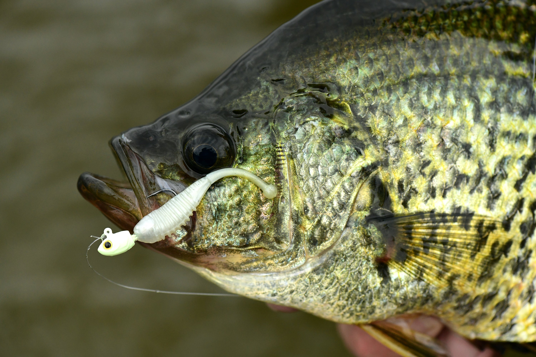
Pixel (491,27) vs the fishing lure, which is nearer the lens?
The fishing lure

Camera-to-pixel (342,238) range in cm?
Roughly 19.6 cm

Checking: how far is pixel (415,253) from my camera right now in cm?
Roughly 20.3 cm

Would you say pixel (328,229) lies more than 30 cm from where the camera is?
No

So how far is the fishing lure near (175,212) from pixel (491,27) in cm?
Roughly 13.0 cm

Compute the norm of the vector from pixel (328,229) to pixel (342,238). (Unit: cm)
Roughly 0.6 cm

